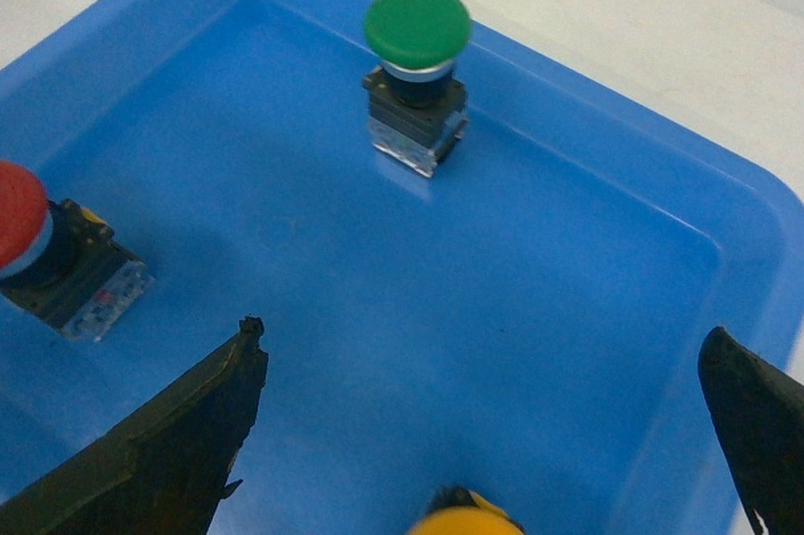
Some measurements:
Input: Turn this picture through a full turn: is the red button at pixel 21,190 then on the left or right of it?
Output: Left
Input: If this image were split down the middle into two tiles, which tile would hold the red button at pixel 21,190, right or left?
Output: Left
